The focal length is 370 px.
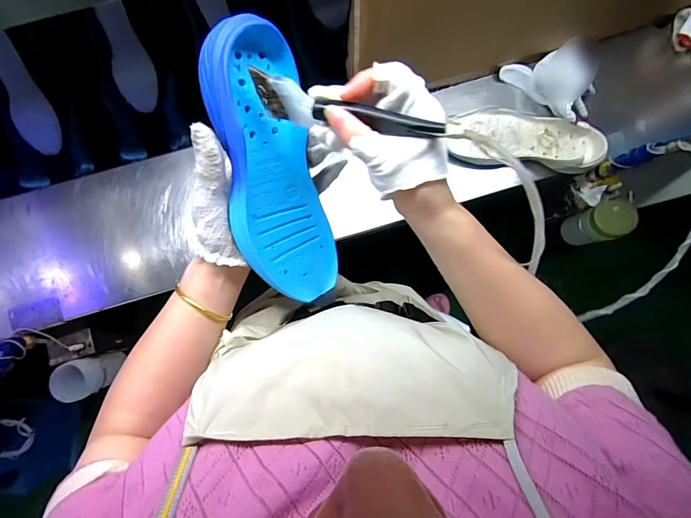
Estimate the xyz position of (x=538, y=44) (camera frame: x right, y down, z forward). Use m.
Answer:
(0.348, -0.386, 0.669)

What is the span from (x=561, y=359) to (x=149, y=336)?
36.2cm

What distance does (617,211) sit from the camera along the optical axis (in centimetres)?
71.3

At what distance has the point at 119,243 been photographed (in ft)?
2.174

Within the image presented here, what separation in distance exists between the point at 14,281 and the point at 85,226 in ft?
0.523

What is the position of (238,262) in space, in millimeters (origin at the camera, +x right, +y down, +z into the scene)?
(-99, 3, 343)

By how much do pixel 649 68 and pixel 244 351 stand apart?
0.934m

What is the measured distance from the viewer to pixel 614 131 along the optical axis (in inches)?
26.51

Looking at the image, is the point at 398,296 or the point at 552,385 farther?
the point at 398,296

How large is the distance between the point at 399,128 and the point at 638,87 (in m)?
0.786

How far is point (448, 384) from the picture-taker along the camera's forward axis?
240mm

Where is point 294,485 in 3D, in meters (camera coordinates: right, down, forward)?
(-0.028, 0.122, 0.201)

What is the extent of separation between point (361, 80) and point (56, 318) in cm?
68.9

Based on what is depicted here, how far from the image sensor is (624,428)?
0.768 ft

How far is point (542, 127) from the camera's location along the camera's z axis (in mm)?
672

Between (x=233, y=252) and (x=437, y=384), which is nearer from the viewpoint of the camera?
(x=437, y=384)

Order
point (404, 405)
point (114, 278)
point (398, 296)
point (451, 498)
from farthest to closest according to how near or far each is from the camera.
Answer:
point (114, 278)
point (398, 296)
point (404, 405)
point (451, 498)

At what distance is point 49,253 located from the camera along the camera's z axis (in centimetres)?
66.9

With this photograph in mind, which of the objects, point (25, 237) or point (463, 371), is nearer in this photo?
point (463, 371)

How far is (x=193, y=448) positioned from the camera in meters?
0.227

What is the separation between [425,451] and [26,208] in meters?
0.800

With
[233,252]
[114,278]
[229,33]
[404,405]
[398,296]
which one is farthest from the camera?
[114,278]

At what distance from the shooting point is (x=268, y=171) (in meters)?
0.333
